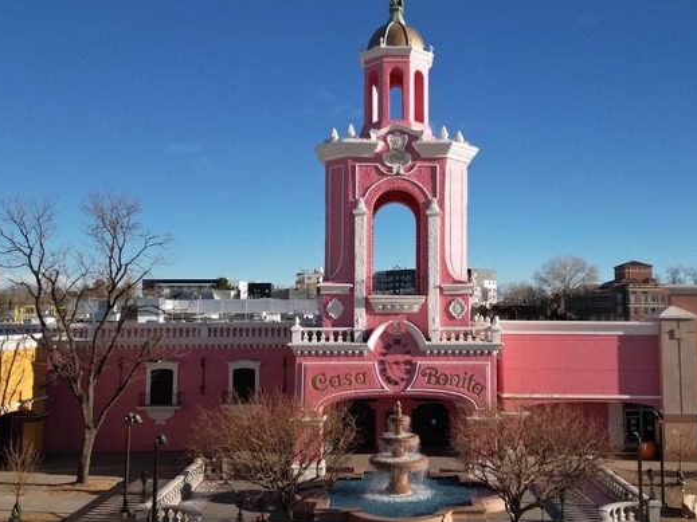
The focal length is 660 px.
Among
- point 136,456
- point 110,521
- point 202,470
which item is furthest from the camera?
point 136,456

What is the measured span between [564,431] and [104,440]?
22.0 m

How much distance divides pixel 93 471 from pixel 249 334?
8.58 m

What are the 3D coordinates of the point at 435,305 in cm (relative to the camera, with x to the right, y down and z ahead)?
(361, 182, 2715)

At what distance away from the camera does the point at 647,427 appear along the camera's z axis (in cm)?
3067

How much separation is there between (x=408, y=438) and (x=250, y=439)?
21.0ft

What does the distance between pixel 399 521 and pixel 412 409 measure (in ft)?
39.6

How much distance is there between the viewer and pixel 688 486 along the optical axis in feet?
81.3

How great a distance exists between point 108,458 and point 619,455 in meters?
23.0

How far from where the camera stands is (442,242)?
1087 inches

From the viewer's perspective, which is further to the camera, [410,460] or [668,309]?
[668,309]

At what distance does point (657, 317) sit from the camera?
29379mm

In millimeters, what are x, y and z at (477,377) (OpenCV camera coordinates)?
(5149, 4647, 26243)

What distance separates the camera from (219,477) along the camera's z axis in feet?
64.7

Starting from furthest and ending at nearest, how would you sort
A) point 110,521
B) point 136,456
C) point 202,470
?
point 136,456
point 202,470
point 110,521

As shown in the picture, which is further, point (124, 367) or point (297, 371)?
point (124, 367)

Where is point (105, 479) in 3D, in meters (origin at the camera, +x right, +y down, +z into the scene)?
(-9.47, 8.56, 26.98)

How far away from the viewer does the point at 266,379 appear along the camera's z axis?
104 feet

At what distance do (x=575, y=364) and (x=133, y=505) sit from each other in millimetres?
18727

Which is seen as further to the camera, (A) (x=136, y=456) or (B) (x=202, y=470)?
(A) (x=136, y=456)

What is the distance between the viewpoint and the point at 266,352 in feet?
105

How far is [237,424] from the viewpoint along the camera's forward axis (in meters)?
20.3

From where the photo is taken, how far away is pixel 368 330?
89.7 feet
